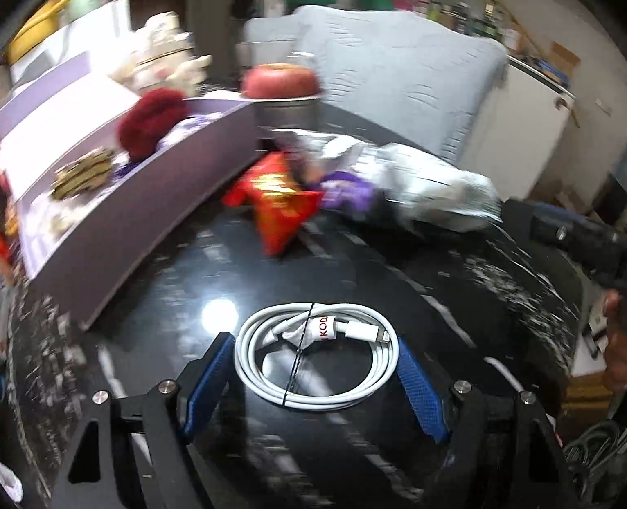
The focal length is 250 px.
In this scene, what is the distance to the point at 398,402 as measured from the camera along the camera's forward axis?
10.2 centimetres

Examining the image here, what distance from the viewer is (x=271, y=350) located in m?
0.12

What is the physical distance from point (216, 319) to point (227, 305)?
0.01 metres

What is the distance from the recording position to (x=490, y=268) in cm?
15.6

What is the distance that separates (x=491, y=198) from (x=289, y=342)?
0.523 ft

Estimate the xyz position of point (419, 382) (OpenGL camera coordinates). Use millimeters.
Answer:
(39, -46, -78)

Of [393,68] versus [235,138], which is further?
[393,68]

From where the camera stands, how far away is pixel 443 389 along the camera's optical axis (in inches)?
2.65

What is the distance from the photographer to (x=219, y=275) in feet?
0.47

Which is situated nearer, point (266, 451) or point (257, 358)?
point (266, 451)

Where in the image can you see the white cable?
[313, 356]

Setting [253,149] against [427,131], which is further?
[427,131]

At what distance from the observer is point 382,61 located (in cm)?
35.4

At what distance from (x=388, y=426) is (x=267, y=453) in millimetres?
58

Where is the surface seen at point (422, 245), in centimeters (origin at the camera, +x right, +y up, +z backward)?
(7.7, 0.7, -16.6)

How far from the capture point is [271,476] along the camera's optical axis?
78 millimetres

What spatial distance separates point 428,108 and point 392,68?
0.346 feet

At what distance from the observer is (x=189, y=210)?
17.7cm
